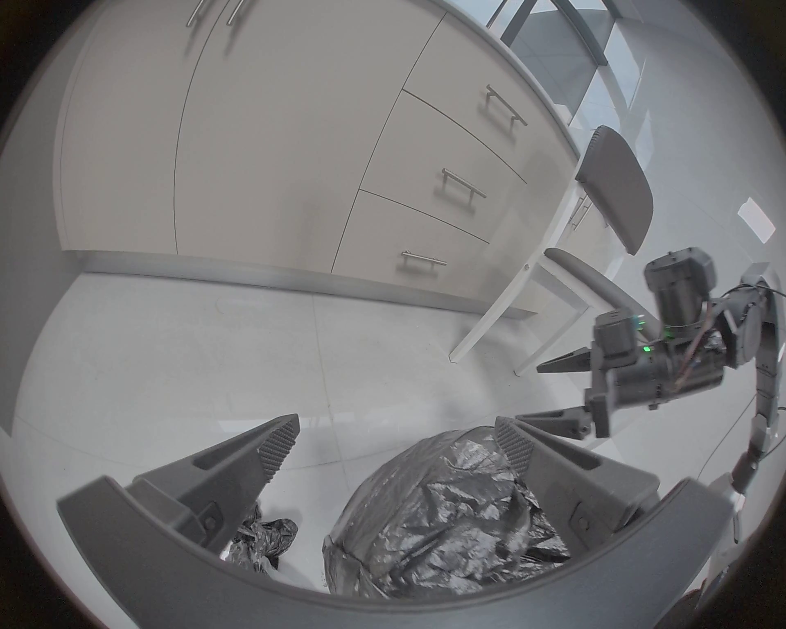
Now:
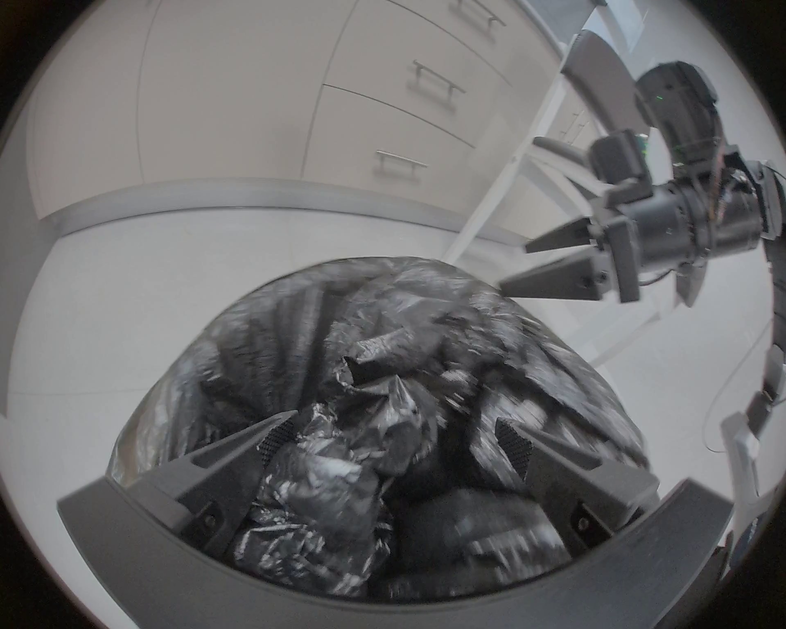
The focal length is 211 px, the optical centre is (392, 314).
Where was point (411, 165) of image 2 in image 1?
[431, 262]
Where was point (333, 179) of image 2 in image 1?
[360, 274]
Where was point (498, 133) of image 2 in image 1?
[511, 228]
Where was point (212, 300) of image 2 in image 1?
[245, 392]
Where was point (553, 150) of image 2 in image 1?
[564, 266]
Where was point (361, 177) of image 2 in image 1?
[385, 273]
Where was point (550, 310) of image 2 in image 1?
[556, 387]
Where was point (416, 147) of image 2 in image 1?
[437, 246]
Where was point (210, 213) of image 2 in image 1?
[240, 291]
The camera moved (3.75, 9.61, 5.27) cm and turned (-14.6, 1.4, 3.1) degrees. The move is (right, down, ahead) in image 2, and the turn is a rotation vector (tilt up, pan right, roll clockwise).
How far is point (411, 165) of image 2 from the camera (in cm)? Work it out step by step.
In image 1: (431, 262)
Lens distortion: too large to triangulate
Depth ≈ 50.5 cm
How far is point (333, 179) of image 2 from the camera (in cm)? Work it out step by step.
In image 1: (360, 274)
Lens distortion: too large to triangulate
Depth ≈ 46.4 cm
